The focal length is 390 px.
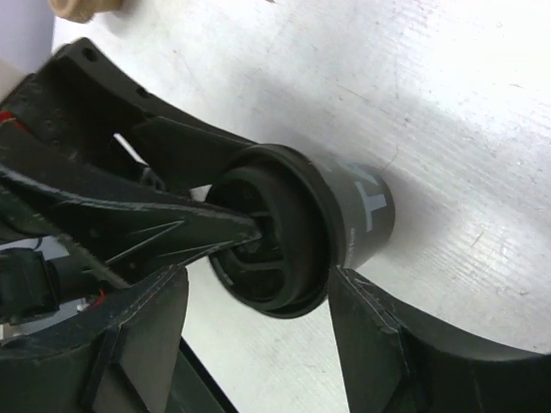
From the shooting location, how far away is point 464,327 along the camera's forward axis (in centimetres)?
23.6

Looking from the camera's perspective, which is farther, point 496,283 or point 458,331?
point 496,283

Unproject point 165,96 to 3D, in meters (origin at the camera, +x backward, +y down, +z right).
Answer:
(-0.396, -0.113, -0.113)

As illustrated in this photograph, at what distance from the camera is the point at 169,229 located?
18.4 centimetres

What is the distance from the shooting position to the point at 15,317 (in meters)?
0.429

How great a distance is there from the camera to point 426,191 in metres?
0.241

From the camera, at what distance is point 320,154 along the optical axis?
0.937ft

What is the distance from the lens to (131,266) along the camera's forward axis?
197mm

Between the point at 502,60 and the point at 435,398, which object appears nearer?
the point at 435,398

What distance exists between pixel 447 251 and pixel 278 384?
0.640ft

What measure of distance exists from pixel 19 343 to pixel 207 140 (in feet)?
0.506

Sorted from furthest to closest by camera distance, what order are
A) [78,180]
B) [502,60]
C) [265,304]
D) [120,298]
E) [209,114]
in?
[209,114] → [502,60] → [265,304] → [78,180] → [120,298]

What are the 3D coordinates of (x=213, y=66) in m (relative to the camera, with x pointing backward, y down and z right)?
(-0.346, -0.124, -0.055)

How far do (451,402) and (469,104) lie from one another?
0.649 ft

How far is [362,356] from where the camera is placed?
10.9 centimetres

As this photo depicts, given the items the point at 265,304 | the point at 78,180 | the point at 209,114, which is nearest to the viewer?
the point at 78,180

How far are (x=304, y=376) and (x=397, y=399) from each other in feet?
0.852

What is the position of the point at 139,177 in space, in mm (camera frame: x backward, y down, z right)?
(-233, -18, -82)

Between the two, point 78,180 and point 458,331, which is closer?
point 458,331

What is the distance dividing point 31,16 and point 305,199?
24.15 inches

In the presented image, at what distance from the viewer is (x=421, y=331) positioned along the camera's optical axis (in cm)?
8.1

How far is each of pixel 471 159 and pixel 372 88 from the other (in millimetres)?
75

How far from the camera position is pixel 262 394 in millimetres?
359
